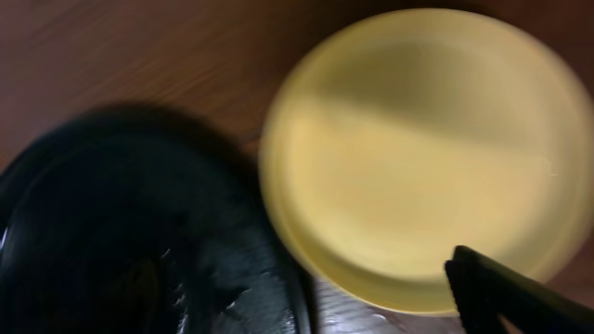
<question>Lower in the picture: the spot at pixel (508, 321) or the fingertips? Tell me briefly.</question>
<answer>The spot at pixel (508, 321) is lower in the picture.</answer>
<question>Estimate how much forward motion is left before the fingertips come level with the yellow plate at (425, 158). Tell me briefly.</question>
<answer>11.8 cm or so.</answer>
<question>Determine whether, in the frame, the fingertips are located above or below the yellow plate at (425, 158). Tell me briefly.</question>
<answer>The fingertips appear below the yellow plate at (425, 158) in the frame.</answer>
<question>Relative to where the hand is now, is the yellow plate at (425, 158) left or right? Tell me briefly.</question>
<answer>Going by the photo, right.</answer>
